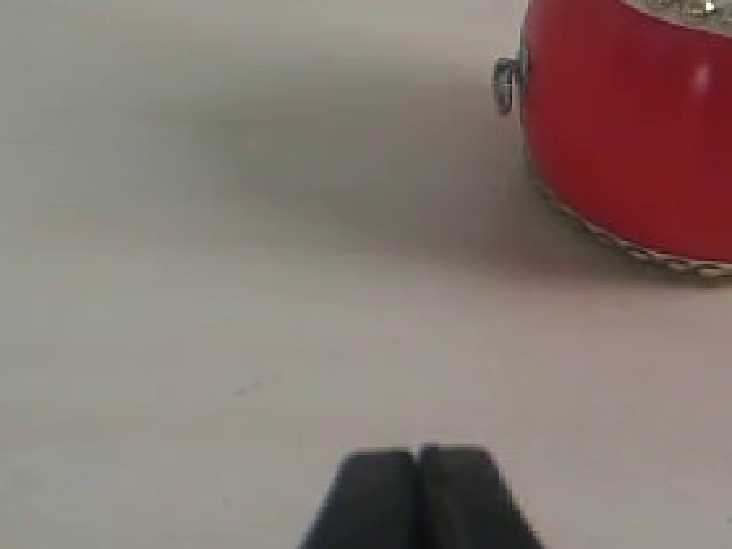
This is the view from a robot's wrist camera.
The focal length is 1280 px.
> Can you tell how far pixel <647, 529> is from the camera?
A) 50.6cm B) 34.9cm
B) 34.9cm
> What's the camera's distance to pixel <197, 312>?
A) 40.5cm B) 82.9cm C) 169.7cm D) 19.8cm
A) 40.5cm
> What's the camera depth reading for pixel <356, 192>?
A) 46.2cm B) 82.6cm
A) 46.2cm
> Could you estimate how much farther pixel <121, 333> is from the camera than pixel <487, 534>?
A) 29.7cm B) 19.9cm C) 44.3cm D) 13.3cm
A) 29.7cm
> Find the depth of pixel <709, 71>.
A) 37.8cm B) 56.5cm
A) 37.8cm
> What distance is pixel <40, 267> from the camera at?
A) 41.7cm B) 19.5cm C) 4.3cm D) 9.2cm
A) 41.7cm
